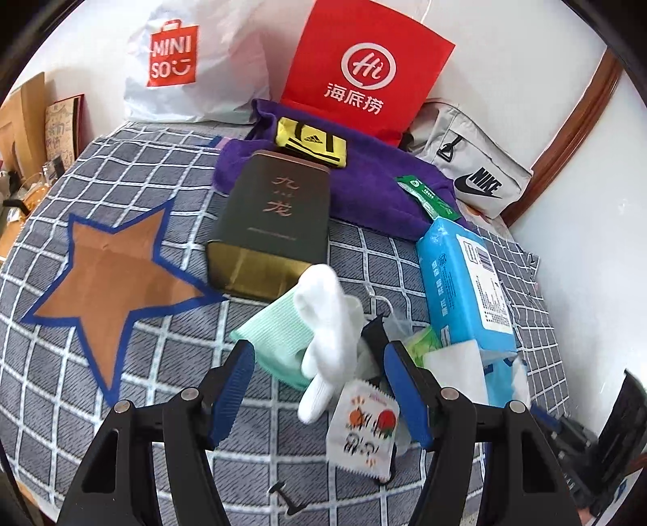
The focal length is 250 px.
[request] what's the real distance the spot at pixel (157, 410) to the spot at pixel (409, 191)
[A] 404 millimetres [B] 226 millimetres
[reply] [A]
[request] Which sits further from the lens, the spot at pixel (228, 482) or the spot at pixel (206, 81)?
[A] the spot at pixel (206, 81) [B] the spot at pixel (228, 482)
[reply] [A]
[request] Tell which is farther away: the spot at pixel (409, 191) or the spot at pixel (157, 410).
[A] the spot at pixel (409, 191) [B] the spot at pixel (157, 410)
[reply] [A]
